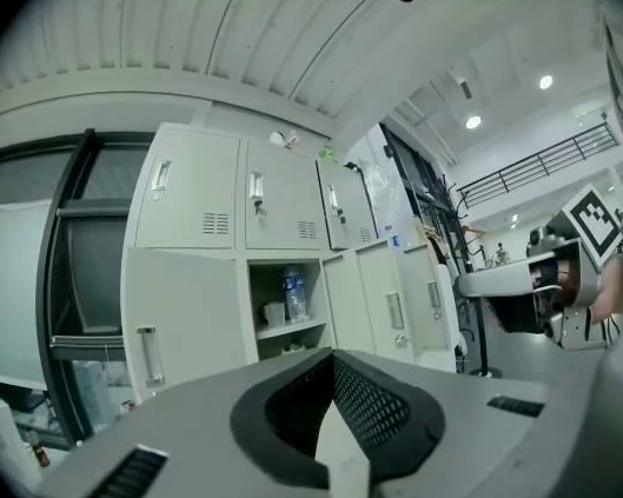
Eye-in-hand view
Q1. Is the bottle at column 295, row 296 farther from the camera than the point at column 269, row 273, or is it the other way around?
A1. the point at column 269, row 273

Q2. Tell me whether the point at column 319, row 234 is closer to the camera than the spot at column 271, row 311. Write 1 for yes and 0 for no.
A2. 0

Q3. Say how far the bottle at column 295, row 296 is from the spot at column 271, row 311.
A3. approximately 98 millimeters

Q4. What is the depth value of the point at column 393, row 180?
A4. approximately 1050 millimeters

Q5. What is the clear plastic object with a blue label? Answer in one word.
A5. Bottle

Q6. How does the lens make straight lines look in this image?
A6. Curved, from wide-angle distortion

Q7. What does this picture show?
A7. A wide-angle view past a dark gripper toward pale metal lockers, one of them open with a few items inside, in a room with a high white ceiling.

